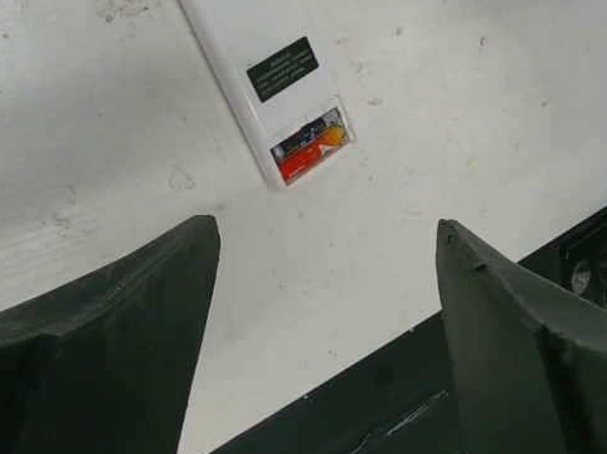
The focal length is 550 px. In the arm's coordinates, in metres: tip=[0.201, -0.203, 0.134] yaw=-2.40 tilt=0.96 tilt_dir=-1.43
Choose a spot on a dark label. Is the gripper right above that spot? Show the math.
Dark label: pixel (290, 64)
Where the gripper would land: (160, 170)
Error right in the picture ≈ 0.058 m
Error up in the picture ≈ 0.049 m
Picture right, in the arm's axes = (cos(yaw), sin(yaw)) = (cos(-2.40), sin(-2.40)) = (-0.737, -0.675)
Picture up, in the arm's axes = (-sin(yaw), cos(yaw)) = (0.675, -0.737)
Move = error right × picture right + error up × picture up = 0.058 × (-0.737, -0.675) + 0.049 × (0.675, -0.737) = (-0.010, -0.075) m
New position = tip + move = (0.201, -0.203) + (-0.010, -0.075) = (0.191, -0.278) m
Distance to move = √((-0.010)² + (-0.075)²) = 0.076 m
Lined up (within 0.02 m)? 0.076 ≥ 0.02, so no
